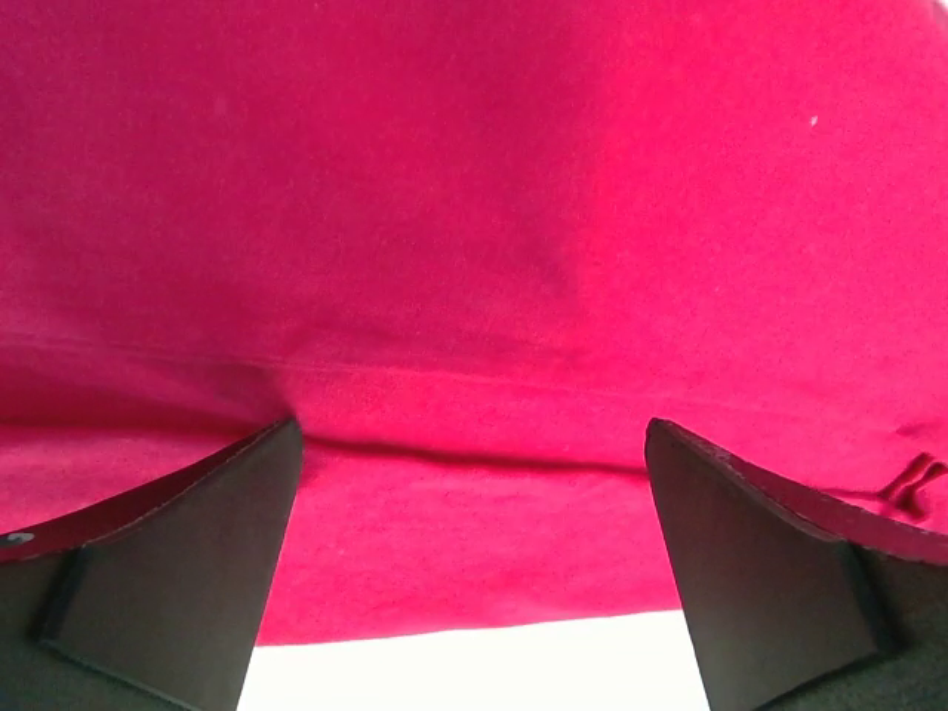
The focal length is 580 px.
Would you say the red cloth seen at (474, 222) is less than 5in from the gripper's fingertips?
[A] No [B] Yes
B
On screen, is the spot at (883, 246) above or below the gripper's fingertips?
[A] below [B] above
B
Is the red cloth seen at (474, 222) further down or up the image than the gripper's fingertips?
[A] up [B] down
A
